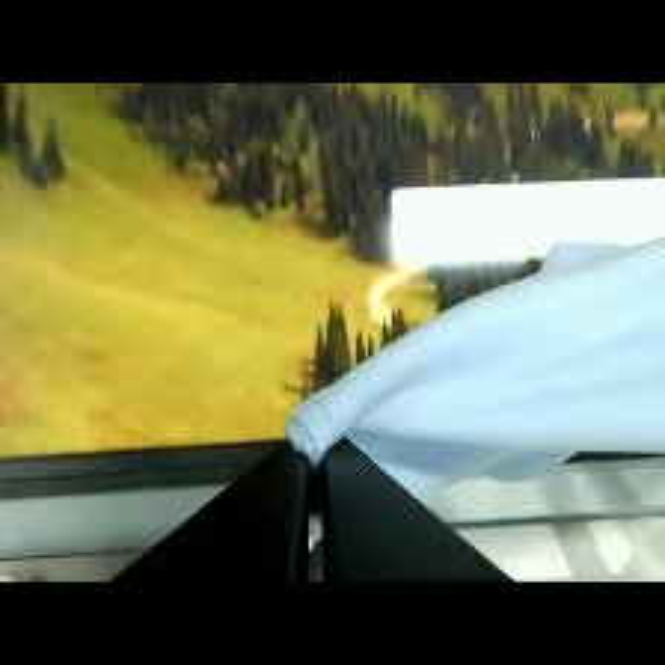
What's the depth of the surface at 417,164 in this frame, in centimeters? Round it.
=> 51 cm.
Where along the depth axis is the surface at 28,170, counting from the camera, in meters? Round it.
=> 0.51 m.
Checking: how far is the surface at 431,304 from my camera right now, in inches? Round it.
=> 20 in.
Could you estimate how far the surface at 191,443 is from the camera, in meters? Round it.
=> 0.50 m.
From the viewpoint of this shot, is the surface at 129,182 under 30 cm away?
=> No.
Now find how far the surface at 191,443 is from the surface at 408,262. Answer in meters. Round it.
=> 0.20 m.
